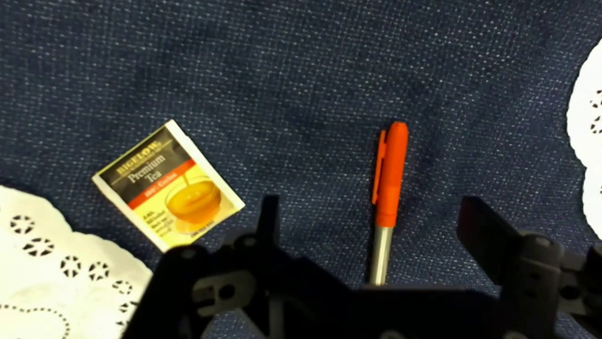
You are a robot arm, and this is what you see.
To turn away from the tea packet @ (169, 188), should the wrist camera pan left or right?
Right.
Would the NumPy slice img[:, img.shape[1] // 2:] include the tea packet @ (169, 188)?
No.
